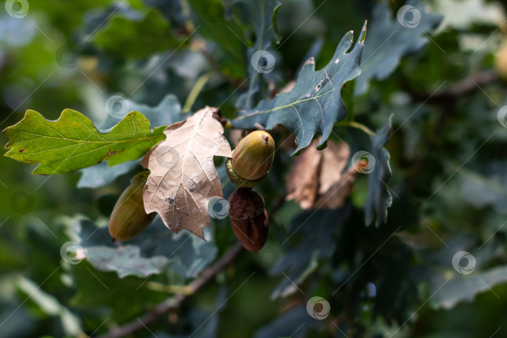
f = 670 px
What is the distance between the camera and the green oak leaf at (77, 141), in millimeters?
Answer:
263 mm.
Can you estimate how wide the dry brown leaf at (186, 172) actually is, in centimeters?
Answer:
3.1 cm.
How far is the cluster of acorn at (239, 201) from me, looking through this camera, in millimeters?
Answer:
272 mm.
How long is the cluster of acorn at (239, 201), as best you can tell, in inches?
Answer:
2.6 in.
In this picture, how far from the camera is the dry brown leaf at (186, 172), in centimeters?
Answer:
25.6 cm.
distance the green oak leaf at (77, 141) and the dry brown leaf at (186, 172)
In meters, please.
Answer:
0.045 m.
